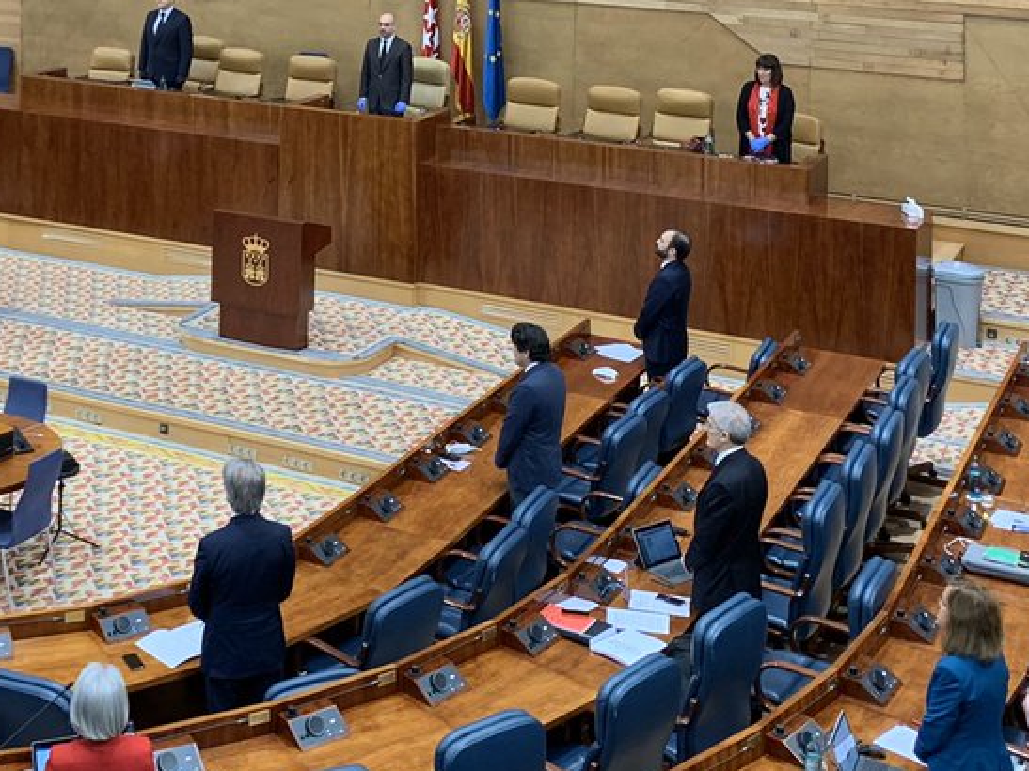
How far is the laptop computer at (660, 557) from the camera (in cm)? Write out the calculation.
Edge pixels: (656, 520), (673, 587)
Real size ≈ 27.8 cm
Size in the image = sqrt((673 - 656)^2 + (587 - 520)^2) = 69 px
Focal length ≈ 1980 px
Depth = focal length * real size / size in the image = 1980 * 27.8 / 69 = 797.7 cm
